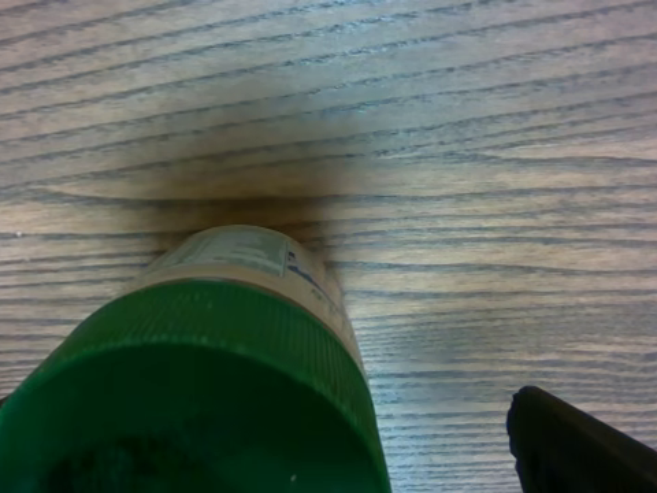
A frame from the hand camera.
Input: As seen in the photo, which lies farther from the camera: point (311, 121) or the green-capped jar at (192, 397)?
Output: point (311, 121)
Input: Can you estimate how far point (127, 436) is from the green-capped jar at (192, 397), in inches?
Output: 0.4
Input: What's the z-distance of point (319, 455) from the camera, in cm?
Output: 6.4
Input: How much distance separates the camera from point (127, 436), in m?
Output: 0.061
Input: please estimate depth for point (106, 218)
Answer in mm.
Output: 137
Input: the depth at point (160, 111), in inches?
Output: 5.2
